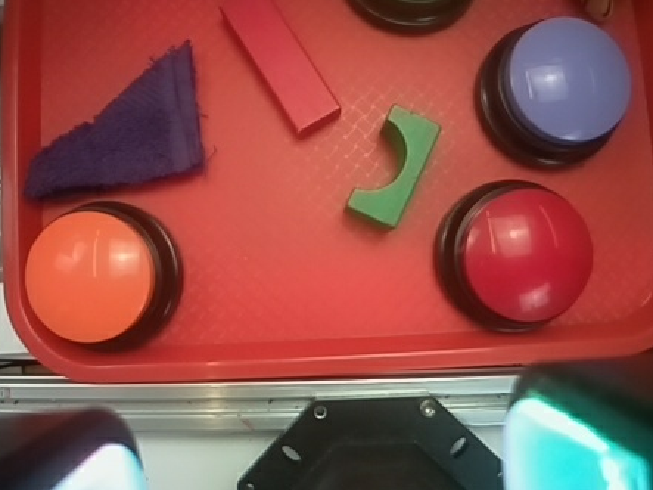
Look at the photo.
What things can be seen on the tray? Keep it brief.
Round push buttons, blocks and a cloth
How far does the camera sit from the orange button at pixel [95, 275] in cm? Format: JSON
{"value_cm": 25.0}
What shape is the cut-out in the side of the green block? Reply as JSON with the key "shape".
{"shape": "semicircle"}
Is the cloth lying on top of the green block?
No, the cloth is not on top of the green block.
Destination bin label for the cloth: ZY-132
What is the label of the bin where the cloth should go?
Bin ZY-132
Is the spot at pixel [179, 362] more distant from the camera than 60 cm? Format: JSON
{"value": false}
